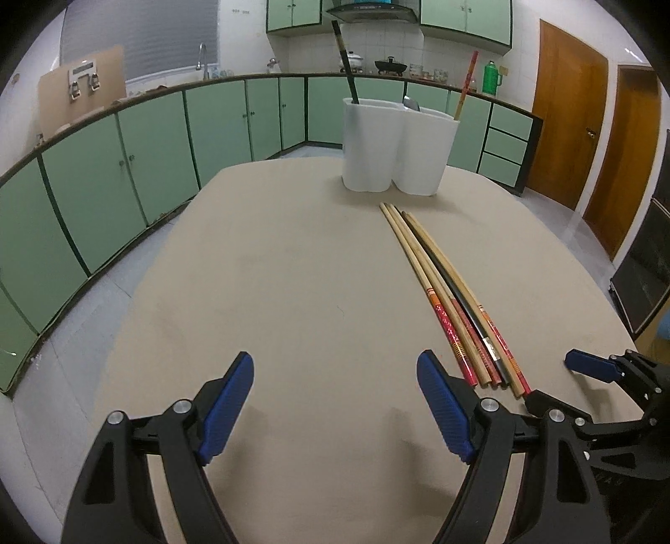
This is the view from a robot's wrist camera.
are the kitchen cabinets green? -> Yes, the cabinets are a pale green.
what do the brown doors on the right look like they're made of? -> They look like wood.
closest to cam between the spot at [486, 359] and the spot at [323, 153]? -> the spot at [486, 359]
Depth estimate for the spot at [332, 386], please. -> 147 mm
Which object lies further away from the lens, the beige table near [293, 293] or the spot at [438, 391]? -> the beige table near [293, 293]
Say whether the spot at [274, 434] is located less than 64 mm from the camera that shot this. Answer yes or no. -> no
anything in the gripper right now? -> No, the blue-padded jaws are open and empty.
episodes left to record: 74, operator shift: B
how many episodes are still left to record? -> There are 74 episodes left to record.
